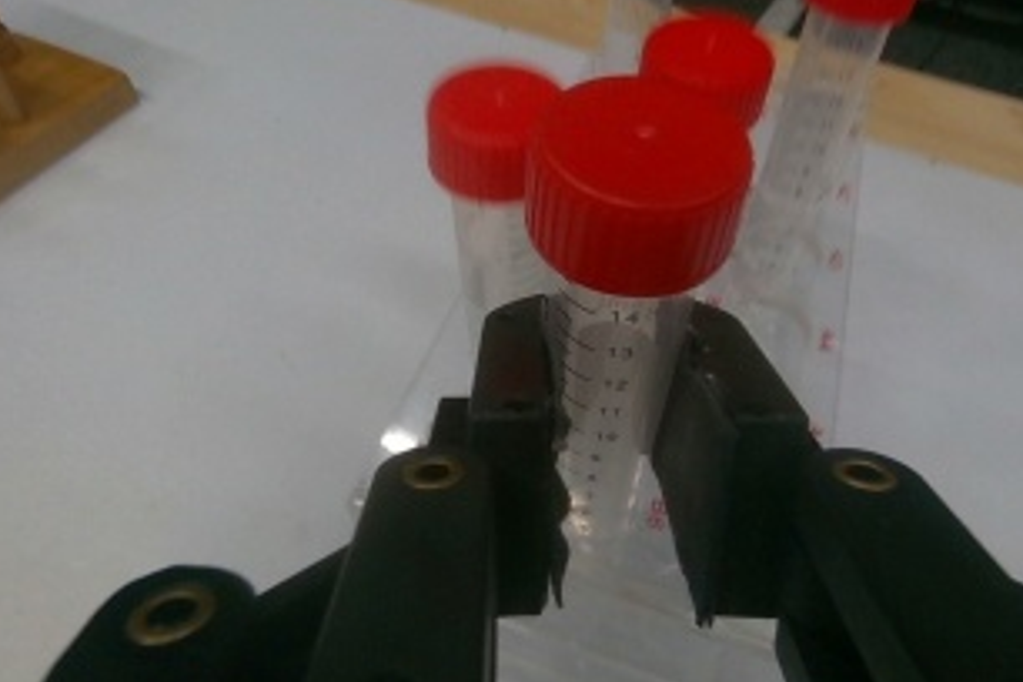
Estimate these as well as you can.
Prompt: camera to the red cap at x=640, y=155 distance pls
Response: around 5.5 cm

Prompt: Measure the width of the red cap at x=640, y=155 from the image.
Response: around 1.6 cm

